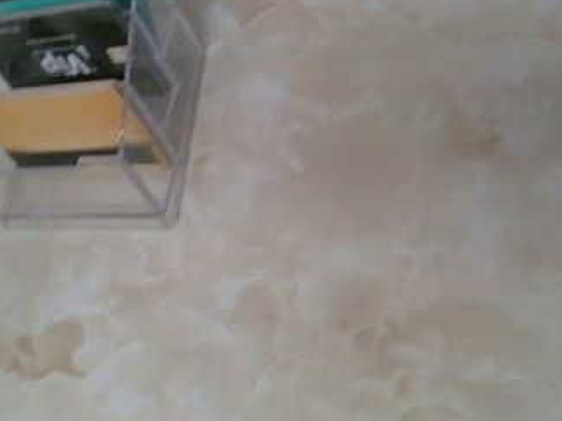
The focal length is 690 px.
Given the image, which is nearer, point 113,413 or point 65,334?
point 113,413

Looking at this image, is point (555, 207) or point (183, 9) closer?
point (555, 207)

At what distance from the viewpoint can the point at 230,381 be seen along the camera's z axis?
0.958ft

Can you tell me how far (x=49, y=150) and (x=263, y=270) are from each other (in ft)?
0.412

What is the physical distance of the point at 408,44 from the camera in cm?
30.4

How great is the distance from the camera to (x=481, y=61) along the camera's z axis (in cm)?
28.7

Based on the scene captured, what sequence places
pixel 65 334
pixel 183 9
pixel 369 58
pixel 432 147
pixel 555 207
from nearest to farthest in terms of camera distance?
pixel 555 207 < pixel 432 147 < pixel 369 58 < pixel 65 334 < pixel 183 9

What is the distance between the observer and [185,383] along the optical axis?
0.300 metres

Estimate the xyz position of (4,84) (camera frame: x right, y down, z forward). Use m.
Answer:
(-0.160, -0.073, 0.396)

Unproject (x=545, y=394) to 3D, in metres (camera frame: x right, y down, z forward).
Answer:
(0.092, 0.064, 0.242)

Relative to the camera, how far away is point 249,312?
0.297 m

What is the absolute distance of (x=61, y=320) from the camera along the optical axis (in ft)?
1.101

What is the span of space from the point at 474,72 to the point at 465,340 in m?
0.112

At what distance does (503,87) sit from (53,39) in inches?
8.05

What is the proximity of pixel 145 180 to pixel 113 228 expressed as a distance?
0.028m

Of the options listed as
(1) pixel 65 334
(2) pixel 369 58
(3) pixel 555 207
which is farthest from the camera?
(1) pixel 65 334

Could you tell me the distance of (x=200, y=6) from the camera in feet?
1.180

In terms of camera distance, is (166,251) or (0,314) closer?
(166,251)

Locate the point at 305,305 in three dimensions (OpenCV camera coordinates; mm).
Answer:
(10, 38, 288)

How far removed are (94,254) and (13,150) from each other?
0.224 feet

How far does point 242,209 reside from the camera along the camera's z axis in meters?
0.313

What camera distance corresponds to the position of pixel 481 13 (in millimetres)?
294

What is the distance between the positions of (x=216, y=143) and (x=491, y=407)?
0.168m
